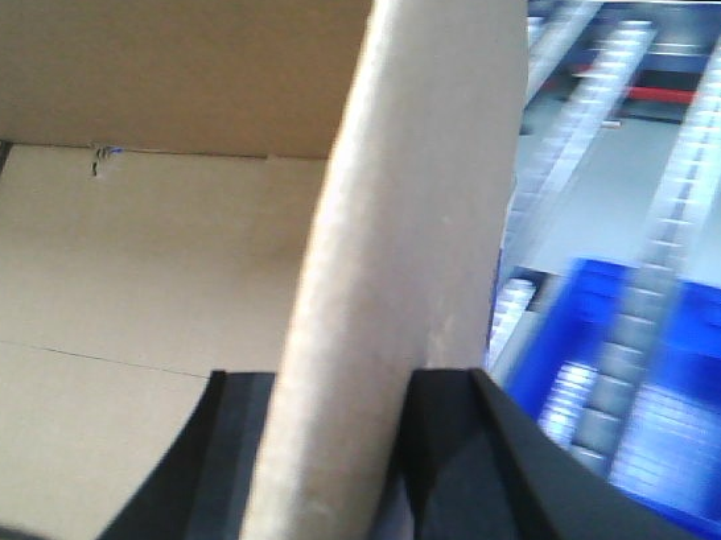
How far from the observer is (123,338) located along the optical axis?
358 mm

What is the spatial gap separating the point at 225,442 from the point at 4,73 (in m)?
0.303

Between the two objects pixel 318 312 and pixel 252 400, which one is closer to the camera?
pixel 318 312

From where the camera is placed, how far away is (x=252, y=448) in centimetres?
8.7

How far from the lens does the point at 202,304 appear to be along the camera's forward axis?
352 mm

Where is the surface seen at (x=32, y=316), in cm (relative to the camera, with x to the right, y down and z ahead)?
(-18.8, 2.6, 37.8)

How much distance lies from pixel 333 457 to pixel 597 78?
89.0 centimetres

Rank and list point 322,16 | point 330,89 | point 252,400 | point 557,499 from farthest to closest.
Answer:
point 330,89 > point 322,16 > point 252,400 > point 557,499

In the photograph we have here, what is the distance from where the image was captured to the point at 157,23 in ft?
0.814

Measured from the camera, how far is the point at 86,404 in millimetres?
353

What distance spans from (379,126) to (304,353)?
3.2 centimetres

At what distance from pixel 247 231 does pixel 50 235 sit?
12.8cm

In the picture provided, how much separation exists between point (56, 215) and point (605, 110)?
668mm

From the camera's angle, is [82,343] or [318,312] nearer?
[318,312]

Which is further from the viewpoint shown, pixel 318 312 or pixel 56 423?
pixel 56 423

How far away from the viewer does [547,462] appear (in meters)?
0.083

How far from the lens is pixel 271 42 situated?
0.246 meters

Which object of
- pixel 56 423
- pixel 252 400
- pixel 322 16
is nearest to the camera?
pixel 252 400

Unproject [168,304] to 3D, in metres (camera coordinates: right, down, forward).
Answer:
(-0.104, 0.018, 0.357)

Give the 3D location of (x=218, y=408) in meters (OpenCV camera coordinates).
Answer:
(-0.020, 0.020, 0.096)

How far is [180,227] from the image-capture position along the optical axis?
1.212ft

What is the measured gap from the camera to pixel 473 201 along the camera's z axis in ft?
0.529

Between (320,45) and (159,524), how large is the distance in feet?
0.652
